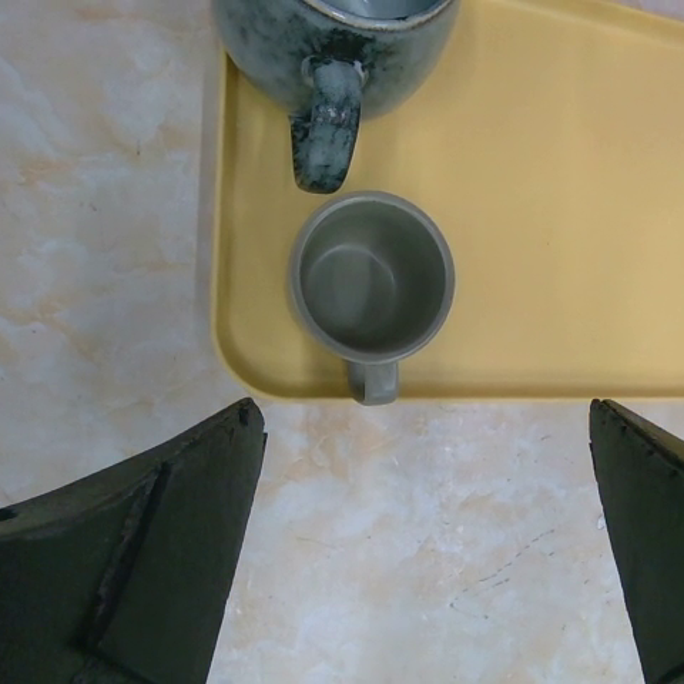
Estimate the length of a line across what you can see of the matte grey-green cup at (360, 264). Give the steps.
True size ≈ 6.5 cm
Endpoints: (319, 209), (422, 346)
Apparent size = √((422 − 319)² + (346 − 209)²) = 171 px
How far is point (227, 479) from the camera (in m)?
0.12
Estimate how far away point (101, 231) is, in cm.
23.3
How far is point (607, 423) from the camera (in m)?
0.13
